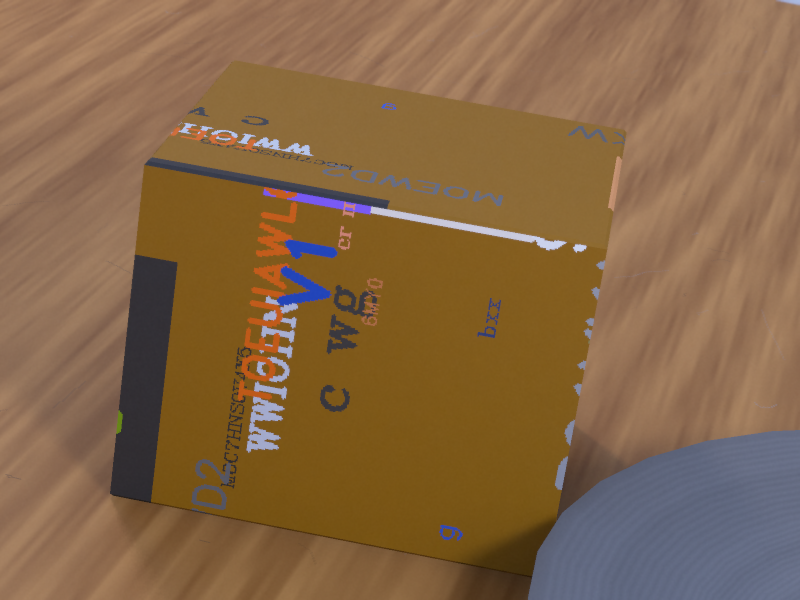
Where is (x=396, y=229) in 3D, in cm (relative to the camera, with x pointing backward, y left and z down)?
(-49.3, 0.1, -1.6)

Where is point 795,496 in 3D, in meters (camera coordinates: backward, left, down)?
(-0.550, -0.099, 0.049)

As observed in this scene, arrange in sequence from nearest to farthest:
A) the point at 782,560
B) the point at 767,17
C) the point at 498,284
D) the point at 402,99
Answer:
the point at 498,284 → the point at 782,560 → the point at 402,99 → the point at 767,17

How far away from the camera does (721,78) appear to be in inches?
38.20

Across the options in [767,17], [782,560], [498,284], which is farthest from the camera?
[767,17]

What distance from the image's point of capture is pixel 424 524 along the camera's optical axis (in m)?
0.52

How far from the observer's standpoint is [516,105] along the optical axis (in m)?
0.89

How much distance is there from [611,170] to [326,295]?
3.32 inches

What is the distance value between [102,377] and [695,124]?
14.89 inches

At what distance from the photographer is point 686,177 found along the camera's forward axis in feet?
2.72

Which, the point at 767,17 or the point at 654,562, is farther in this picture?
the point at 767,17

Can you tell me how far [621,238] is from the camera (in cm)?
75.4

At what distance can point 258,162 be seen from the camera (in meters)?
0.51

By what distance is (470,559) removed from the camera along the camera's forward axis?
51.9 cm

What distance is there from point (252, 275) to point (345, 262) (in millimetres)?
22

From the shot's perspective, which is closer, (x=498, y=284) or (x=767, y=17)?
(x=498, y=284)

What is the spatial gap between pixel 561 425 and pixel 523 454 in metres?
0.01

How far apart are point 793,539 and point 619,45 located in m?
0.50

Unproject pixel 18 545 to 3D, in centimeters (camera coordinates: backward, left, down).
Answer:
(-49.9, 8.7, 5.6)

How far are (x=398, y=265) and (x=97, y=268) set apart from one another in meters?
0.19

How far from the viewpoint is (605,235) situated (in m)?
0.49

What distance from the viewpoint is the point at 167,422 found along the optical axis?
1.700 ft
